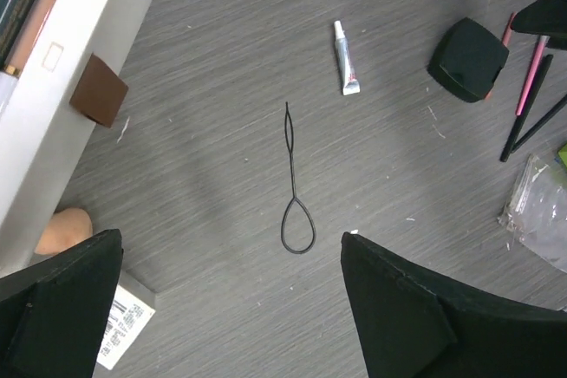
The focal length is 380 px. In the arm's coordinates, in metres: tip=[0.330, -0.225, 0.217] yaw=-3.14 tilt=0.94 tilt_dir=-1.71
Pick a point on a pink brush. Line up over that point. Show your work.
Pink brush: at (534, 70)
Spot straight below the gripper: (191, 225)
Error right in the picture: about 0.375 m
Error up in the picture: about 0.168 m
Picture right, in the arm's axes = (cos(yaw), sin(yaw)) = (cos(-3.14), sin(-3.14)) = (-1.000, -0.002)
Picture up, in the arm's axes = (-sin(yaw), cos(yaw)) = (0.002, -1.000)
Move = error right * picture right + error up * picture up = 0.375 * (-1.000, -0.002) + 0.168 * (0.002, -1.000) = (-0.375, -0.169) m
Goal = tip + move = (0.330, -0.225) + (-0.375, -0.169) = (-0.045, -0.394) m
Distance to move = sqrt((-0.375)^2 + (-0.169)^2) = 0.411 m
Lined up before the move (within 0.02 m)? 0.411 >= 0.02, so no
